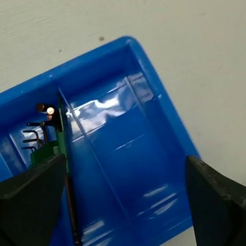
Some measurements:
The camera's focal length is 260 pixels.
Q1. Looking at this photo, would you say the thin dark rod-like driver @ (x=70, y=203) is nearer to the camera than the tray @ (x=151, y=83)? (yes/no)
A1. no

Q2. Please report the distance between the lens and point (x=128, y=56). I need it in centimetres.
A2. about 29.0cm

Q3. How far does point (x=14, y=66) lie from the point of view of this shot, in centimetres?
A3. about 33.6cm

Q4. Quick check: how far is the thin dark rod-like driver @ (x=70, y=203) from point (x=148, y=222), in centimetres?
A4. about 9.7cm

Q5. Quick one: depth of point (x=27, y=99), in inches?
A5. about 10.8in

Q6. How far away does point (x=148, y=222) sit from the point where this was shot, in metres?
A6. about 0.317m

